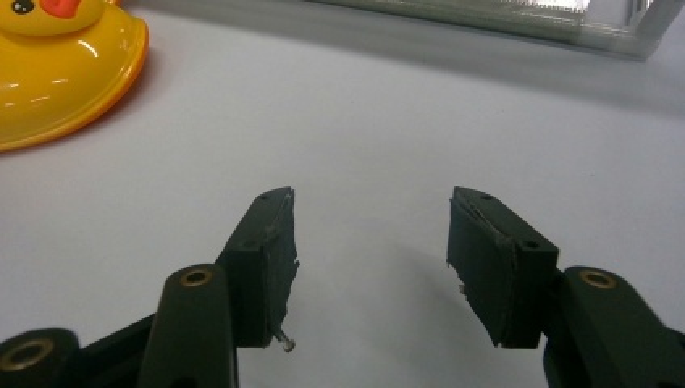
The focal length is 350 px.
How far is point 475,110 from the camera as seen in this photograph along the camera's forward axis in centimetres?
16.4

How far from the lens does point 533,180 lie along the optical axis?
140 millimetres

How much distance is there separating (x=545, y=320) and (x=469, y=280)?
0.066 ft

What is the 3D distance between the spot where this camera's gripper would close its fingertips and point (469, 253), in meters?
0.04

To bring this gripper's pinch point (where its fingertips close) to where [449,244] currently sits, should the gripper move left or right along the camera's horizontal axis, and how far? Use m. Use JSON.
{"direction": "right", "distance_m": 0.023}

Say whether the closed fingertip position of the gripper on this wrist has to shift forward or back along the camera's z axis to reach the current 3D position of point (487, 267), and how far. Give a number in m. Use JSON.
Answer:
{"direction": "back", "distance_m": 0.035}

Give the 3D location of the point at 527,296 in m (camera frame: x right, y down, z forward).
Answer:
(0.036, 0.020, 0.068)

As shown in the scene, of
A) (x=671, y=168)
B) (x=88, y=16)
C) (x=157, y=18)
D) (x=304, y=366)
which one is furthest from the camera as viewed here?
(x=157, y=18)

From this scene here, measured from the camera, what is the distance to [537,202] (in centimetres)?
13.4

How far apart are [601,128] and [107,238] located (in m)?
0.21

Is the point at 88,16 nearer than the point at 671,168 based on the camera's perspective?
No

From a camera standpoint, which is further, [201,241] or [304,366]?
[201,241]

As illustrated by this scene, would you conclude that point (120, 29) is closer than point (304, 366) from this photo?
No

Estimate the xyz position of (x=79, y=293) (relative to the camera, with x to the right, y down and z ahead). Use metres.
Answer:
(-0.098, 0.037, 0.130)

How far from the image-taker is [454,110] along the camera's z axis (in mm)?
166

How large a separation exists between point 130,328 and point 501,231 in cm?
7.5

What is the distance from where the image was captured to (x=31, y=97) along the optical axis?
0.17 meters

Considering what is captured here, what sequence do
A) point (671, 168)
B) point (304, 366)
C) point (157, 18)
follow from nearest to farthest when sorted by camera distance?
point (304, 366)
point (671, 168)
point (157, 18)

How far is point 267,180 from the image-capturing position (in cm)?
15.2

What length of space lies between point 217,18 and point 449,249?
0.22m

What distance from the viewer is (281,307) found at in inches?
3.20

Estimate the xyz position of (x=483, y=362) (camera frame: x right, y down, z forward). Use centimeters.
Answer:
(4.3, 5.1, 10.5)

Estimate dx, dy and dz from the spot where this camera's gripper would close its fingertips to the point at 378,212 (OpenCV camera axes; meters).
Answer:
(0.006, 0.001, 0.026)

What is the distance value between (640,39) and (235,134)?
7.84 inches

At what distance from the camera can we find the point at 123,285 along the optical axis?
13.1 cm

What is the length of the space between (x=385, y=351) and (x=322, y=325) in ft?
0.07

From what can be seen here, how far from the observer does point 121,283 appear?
0.13 meters
